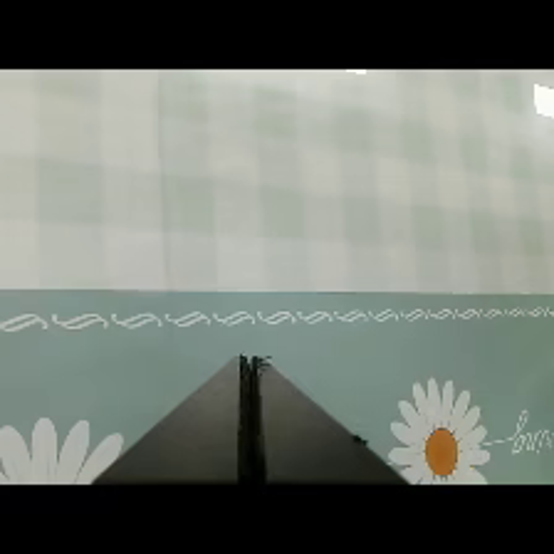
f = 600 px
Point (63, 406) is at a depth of 331 mm.
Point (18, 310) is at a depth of 327 mm.
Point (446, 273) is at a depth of 525 mm.
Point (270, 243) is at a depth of 427 mm.
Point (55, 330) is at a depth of 336 mm.
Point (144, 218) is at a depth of 377 mm.
